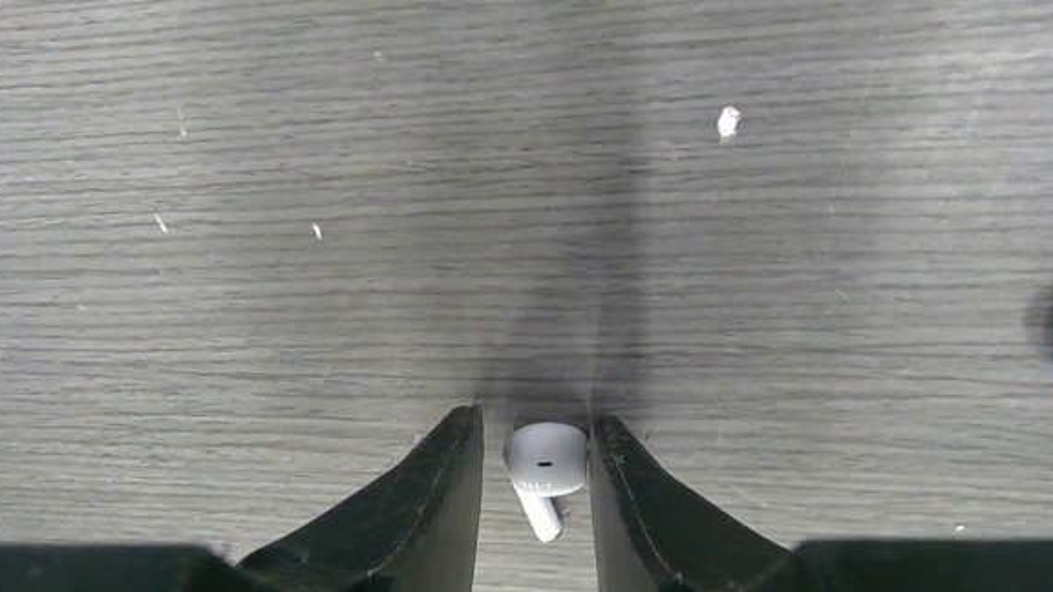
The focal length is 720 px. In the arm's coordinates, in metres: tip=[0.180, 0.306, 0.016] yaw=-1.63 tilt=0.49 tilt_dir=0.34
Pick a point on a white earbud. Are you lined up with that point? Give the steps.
White earbud: pixel (545, 452)
Going straight down, the gripper lands at: (532, 436)
Gap right in the image ~ 0.003 m
Gap up in the image ~ -0.003 m
Image right, in the arm's axes = (cos(yaw), sin(yaw)) = (cos(-1.63), sin(-1.63)) = (-0.059, -0.998)
Image up, in the arm's axes = (-sin(yaw), cos(yaw)) = (0.998, -0.059)
Move = gap right * image right + gap up * image up = 0.003 * (-0.059, -0.998) + (-0.003) * (0.998, -0.059) = (-0.003, -0.003) m
Goal = tip + move = (0.180, 0.306) + (-0.003, -0.003) = (0.177, 0.303) m
Length of the move = sqrt((-0.003)**2 + (-0.003)**2) = 0.004 m
Lined up (within 0.02 m)? 0.004 < 0.02, so yes
